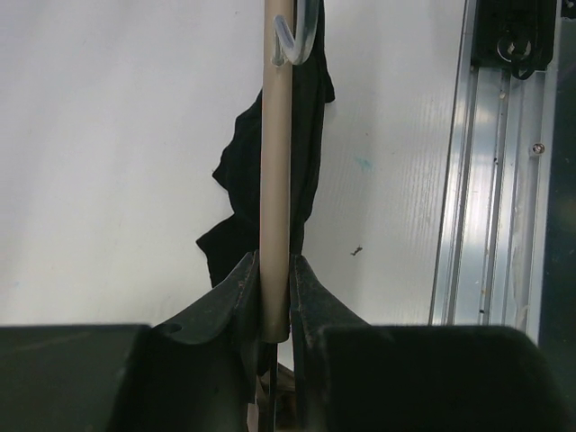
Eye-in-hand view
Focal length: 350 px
Input: Range to the point at [201, 310]?
Output: about 3.4 in
Input: Need the camera-distance difference: the point at [55, 42] minus the point at [180, 232].
Output: about 2.4 in
Input: I'd like the distance from the camera to the point at [5, 272].
Output: about 14.6 in
Input: Is the point at [305, 303] farther from the camera than the point at [158, 271], or is it the other way around?
Output: the point at [158, 271]
